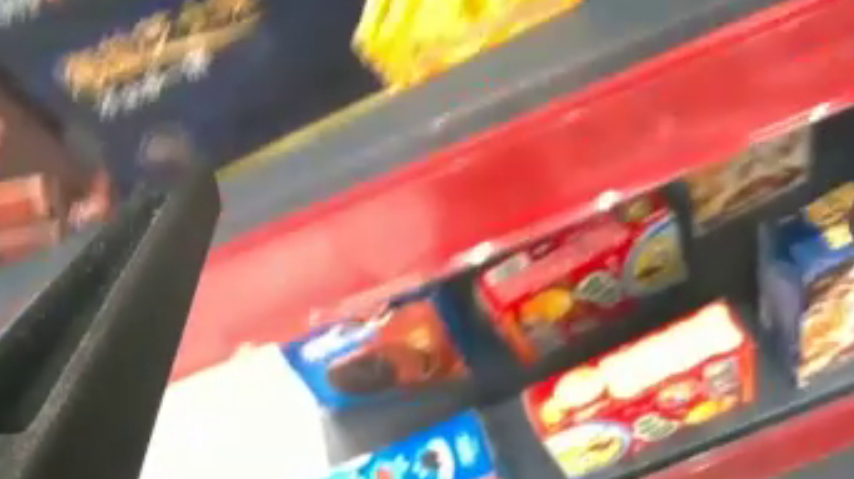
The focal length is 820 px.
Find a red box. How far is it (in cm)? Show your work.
Pixel: (578, 278)
Endpoints: (494, 321), (677, 229)
Size in the image = sqrt((677 - 494)**2 + (321 - 229)**2) = 205 px
True size ~ 14.8 cm
Depth = focal length * true size / size in the image = 820 * 14.8 / 205 = 59.2 cm
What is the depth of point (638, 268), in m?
0.604
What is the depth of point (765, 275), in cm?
52.0
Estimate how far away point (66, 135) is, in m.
0.243
